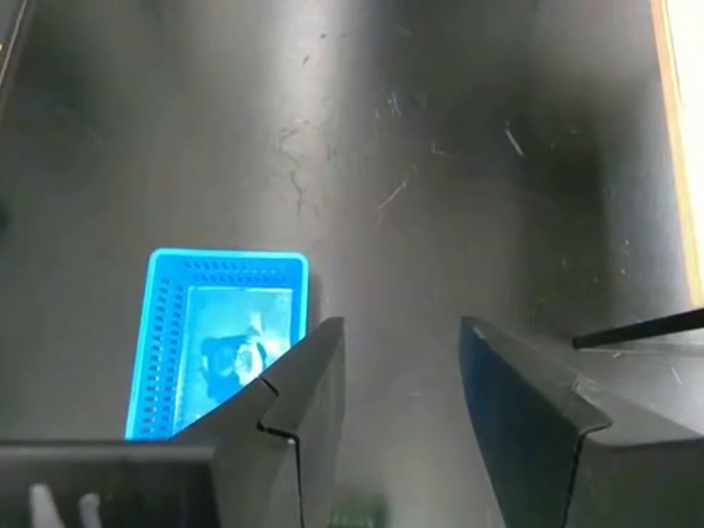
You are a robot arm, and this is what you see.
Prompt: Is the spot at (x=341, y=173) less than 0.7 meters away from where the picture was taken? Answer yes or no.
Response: yes

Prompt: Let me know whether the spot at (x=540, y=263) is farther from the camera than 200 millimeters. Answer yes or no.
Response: yes

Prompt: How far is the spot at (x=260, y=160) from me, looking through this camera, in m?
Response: 0.436

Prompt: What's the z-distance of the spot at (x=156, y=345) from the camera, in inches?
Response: 13.8

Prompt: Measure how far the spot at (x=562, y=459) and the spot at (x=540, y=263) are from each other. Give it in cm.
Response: 37.9

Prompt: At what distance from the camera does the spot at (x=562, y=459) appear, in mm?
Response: 65

